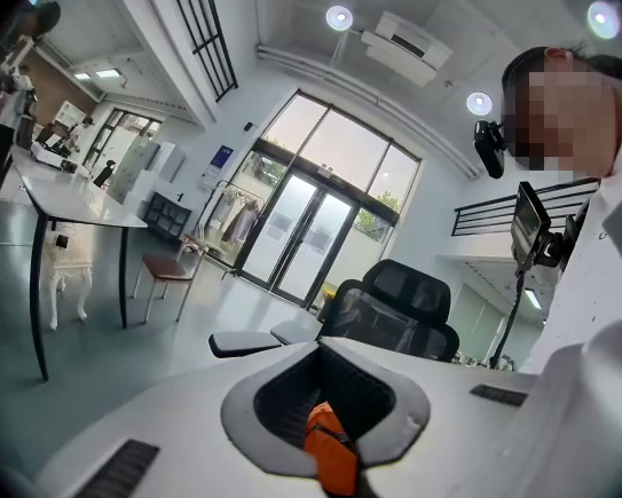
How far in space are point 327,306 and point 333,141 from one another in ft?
11.84

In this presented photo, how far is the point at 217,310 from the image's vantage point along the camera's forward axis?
1.76 m

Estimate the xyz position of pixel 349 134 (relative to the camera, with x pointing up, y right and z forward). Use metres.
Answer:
(2.734, 0.894, 3.612)

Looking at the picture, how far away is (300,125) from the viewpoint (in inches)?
139.01

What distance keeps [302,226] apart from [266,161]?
63.24 inches

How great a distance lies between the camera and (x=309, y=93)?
11.438 feet

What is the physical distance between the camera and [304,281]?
3.48 meters

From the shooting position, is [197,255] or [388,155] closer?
[197,255]

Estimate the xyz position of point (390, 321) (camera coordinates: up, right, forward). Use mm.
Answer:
(-289, 313, 617)

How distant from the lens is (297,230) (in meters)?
3.46

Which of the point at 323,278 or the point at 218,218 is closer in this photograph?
the point at 218,218

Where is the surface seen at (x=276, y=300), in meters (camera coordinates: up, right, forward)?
(-0.955, -0.642, 3.113)

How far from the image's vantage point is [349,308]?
0.71 metres

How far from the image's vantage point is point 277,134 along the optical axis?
3484mm

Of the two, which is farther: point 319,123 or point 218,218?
point 319,123

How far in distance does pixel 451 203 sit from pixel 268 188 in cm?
437.4

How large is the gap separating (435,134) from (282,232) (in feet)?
13.70

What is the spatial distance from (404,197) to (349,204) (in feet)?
4.63

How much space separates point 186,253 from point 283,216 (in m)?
2.01

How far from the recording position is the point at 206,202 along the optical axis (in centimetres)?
303.0

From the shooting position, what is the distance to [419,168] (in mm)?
3577
